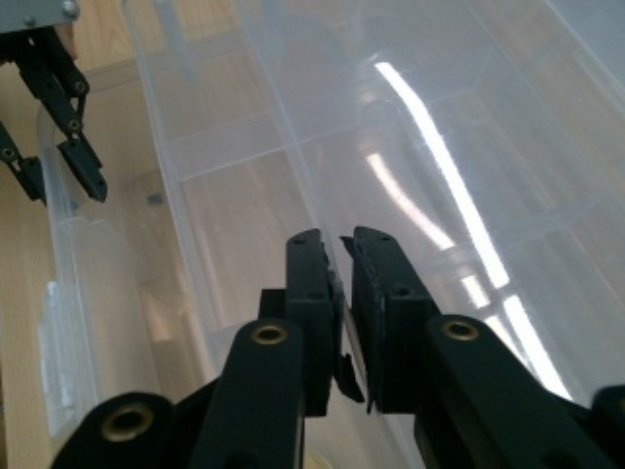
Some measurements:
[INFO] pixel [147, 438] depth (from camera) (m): 0.05
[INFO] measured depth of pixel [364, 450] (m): 0.26
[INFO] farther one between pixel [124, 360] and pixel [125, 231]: pixel [125, 231]
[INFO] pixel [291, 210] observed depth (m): 0.33
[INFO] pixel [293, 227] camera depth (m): 0.32
